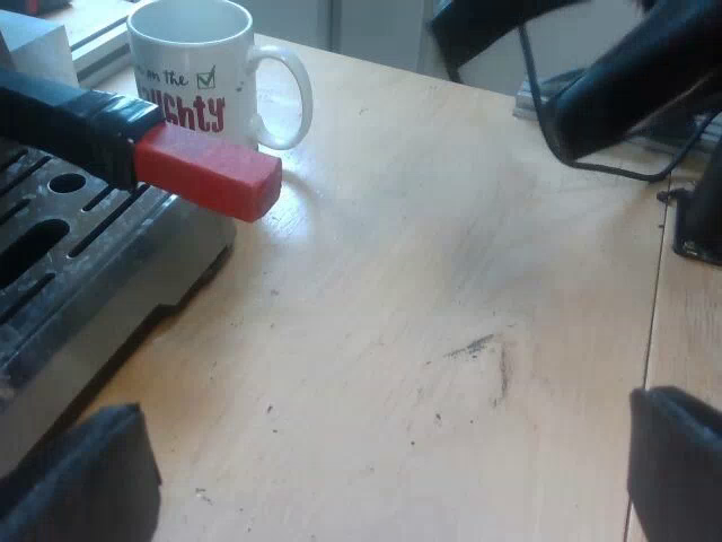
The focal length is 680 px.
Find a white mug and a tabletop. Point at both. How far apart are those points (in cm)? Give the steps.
White mug: at (192, 62), depth ≈ 43.5 cm
Tabletop: at (452, 340), depth ≈ 38.9 cm
Offset across the image ≈ 23.4 cm
Depth offset = 43.5 - 38.9 = 4.6 cm
Distance = √(offset across the image² + depth offset²) = √(23.4² + 4.6²) = 23.8 cm
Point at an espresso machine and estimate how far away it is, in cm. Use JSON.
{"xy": [79, 282], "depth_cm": 32.2}
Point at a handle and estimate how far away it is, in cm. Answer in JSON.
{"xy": [62, 119], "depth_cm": 24.3}
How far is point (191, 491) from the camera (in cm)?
30.8
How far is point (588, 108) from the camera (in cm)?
20.7
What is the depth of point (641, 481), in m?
0.115
